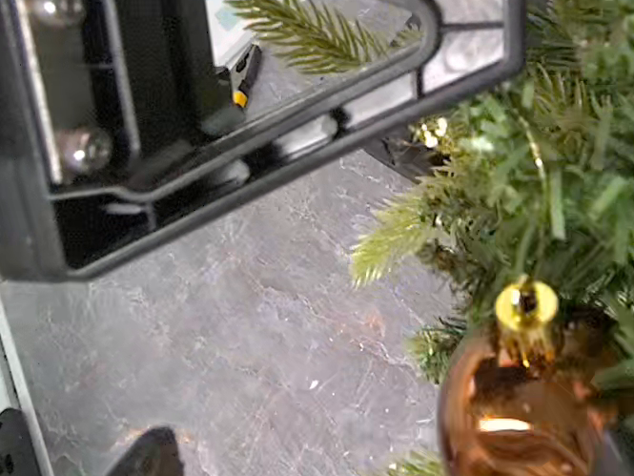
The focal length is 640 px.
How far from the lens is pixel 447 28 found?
10.3cm

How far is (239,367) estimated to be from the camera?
20.73 inches

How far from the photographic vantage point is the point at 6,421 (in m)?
0.597

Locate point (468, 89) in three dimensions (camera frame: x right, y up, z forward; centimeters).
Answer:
(2.5, 2.3, 10.1)

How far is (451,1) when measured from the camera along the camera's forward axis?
0.102 m

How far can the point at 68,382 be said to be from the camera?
0.594 meters

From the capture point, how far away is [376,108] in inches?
4.23

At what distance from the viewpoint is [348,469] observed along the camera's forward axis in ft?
1.512

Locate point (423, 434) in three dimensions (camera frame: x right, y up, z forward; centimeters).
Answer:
(7.3, -11.6, 44.5)

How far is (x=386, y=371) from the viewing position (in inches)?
18.55

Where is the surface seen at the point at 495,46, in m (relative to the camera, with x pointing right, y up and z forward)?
(0.030, 0.030, 0.100)

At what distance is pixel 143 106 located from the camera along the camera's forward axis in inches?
4.24
